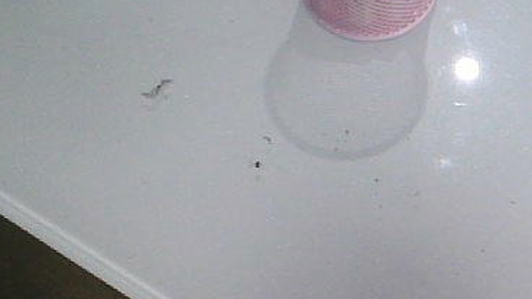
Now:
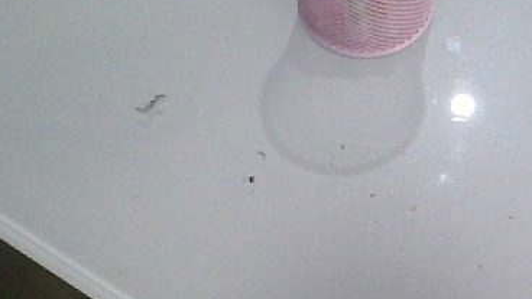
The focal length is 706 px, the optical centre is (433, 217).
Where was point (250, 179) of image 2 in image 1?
[257, 164]
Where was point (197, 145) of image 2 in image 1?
[204, 129]
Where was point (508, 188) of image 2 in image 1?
[509, 173]
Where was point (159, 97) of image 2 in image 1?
[165, 82]
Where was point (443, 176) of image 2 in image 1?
[445, 161]
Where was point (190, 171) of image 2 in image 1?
[197, 155]
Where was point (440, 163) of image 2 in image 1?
[442, 148]
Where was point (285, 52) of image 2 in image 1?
[289, 35]
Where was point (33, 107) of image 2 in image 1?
[42, 91]
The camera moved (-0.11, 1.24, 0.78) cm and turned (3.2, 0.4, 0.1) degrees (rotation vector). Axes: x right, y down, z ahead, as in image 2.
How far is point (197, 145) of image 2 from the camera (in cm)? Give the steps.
Same point in image 1: (204, 129)
Lens distortion: small
Without the rotation = (204, 129) rotated by (-3.2, -0.4, -0.1) degrees = (200, 169)
Disparity in y = 169 − 145 = 24 px
Pixels from centre = 169 − 217 = -48 px
Depth = (focal length × move down − pixels from centre × move ahead) ÷ disparity = (706 × 1.24 − (-48) × 0.78) ÷ 24 = (875.44 − (-37.44)) ÷ 24 = 912.88 ÷ 24 = 38.0 cm
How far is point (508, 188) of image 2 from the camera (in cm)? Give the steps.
Same point in image 1: (509, 173)
Lens distortion: small
Without the rotation = (509, 173) rotated by (-3.2, -0.4, -0.1) degrees = (504, 212)
Disparity in y = 212 − 188 = 24 px
Pixels from centre = 212 − 217 = -5 px
Depth = (focal length × move down − pixels from centre × move ahead) ÷ disparity = (706 × 1.24 − (-5) × 0.78) ÷ 24 = (875.44 − (-3.9)) ÷ 24 = 879.34 ÷ 24 = 36.6 cm
